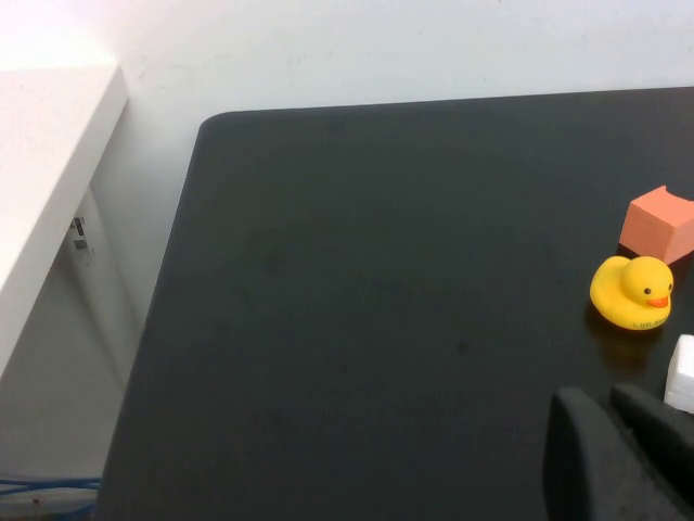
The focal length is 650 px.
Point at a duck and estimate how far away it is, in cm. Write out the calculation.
Location: (630, 290)
Opposite edges: (631, 259), (631, 329)
Size in the image = 329 - 259 = 70 px
Real size ≈ 4.5 cm
Distance = focal length · real size / size in the image = 650 · 4.5 / 70 = 41.8 cm
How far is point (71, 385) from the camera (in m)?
0.81
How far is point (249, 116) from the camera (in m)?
0.66
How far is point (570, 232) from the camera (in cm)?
49.9
